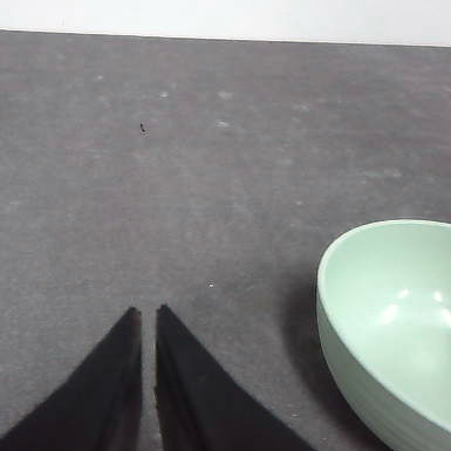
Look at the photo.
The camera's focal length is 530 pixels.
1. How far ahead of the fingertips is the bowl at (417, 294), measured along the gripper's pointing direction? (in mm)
142 mm
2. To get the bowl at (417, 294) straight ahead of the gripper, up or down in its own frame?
down
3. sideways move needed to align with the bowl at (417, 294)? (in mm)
141 mm right
